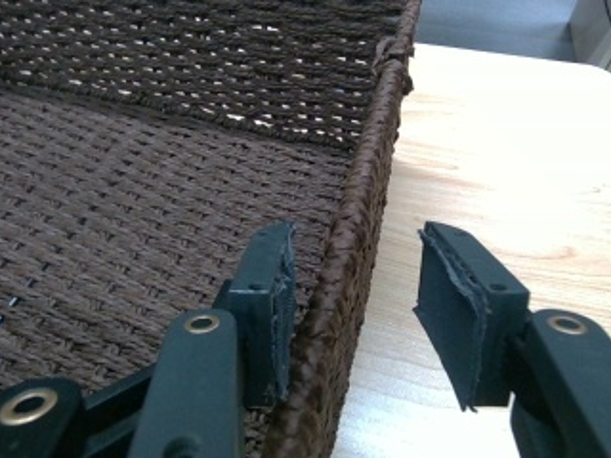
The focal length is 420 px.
- How far does the camera sit from the basket at (348,241), in centimeters? Answer in a sentence.
- It's about 10.0 cm away.
- At what distance from the camera does the spot at (463,174) appear, in centimeters? Tell me briefly.
- About 29.5 cm.
- I need to know which is nearer the camera, the spot at (283,92) or the spot at (35,60). Answer in a sentence.
- The spot at (283,92) is closest.
- The spot at (37,140) is how far from the camera, in centimeters? Tell me briefly.
- 30.9 cm from the camera.
- depth from camera for the spot at (432,119)
(Unit: centimeters) Answer in a sentence.
- Its depth is about 33.6 cm.
- Pick the farther one: the spot at (602,182) or the spot at (579,29). Answer in a sentence.
- I think the spot at (579,29).
- How far apart, point to point, are the spot at (432,119) and the basket at (348,241), in centimeters? Tell me briefly.
- Roughly 27.1 cm.
